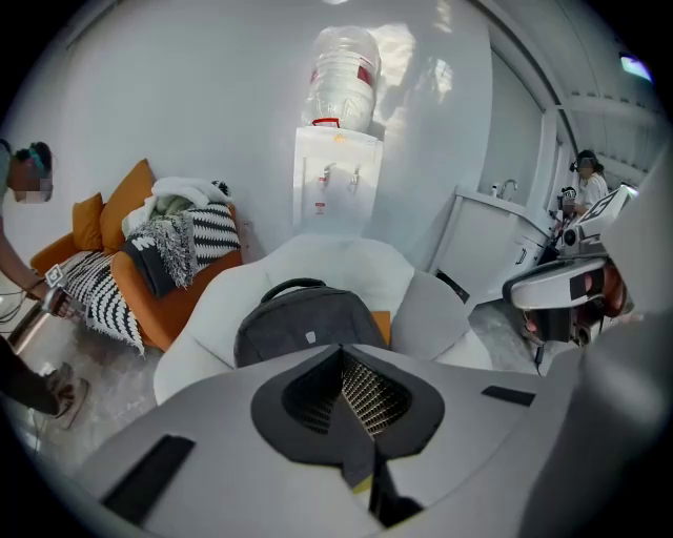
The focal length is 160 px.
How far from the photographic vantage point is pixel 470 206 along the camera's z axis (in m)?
0.81

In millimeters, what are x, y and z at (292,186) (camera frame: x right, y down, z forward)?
(-230, -422, 740)

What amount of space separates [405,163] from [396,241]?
0.49 meters

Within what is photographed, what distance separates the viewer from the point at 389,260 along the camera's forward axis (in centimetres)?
48.0

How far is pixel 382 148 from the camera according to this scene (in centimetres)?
45.8

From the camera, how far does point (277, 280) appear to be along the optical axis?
41.2cm

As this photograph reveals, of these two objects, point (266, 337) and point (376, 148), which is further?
point (376, 148)

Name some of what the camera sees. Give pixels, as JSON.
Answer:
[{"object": "orange sofa", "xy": [161, 303]}, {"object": "white water dispenser", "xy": [334, 180]}, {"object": "upturned bottle", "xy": [342, 79]}]

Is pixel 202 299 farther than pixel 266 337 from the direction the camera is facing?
Yes

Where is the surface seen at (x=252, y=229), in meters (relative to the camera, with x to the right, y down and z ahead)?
(-0.474, -0.221, 0.810)

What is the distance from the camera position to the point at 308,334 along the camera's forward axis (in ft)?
0.95

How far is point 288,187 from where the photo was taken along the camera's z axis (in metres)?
0.74

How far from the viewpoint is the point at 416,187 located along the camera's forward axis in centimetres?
84.9

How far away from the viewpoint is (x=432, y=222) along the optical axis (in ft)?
3.25

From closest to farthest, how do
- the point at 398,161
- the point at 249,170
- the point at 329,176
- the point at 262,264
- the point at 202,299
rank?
the point at 202,299 → the point at 262,264 → the point at 329,176 → the point at 249,170 → the point at 398,161

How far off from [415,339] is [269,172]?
0.94 meters

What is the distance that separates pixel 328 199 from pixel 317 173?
0.319 ft

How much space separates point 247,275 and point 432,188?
1.10 metres
